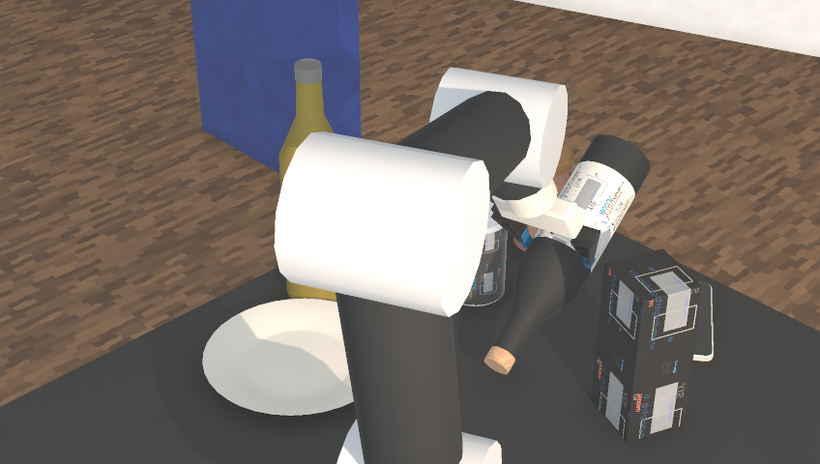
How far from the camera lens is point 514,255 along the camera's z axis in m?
1.677

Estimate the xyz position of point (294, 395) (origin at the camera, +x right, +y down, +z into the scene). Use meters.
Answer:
(-0.126, 0.179, 1.438)

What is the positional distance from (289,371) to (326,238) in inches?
25.90

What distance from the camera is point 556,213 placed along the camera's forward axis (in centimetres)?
138.6

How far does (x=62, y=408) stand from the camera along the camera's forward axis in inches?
56.14

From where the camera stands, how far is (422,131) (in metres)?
1.015

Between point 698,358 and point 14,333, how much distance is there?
179.2 centimetres

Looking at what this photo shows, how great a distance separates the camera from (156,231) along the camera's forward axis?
318.3cm

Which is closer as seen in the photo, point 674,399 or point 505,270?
point 674,399

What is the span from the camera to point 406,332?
2.946 ft

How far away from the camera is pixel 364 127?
3.632m

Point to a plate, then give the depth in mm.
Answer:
[281, 359], 1492 mm

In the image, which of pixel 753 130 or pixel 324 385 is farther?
pixel 753 130

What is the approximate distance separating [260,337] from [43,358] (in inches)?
54.66

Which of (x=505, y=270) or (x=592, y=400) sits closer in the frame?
(x=592, y=400)

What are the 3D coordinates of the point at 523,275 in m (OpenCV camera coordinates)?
(0.126, 0.048, 1.464)

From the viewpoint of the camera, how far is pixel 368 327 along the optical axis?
2.943ft

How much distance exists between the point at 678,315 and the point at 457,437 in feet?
1.241
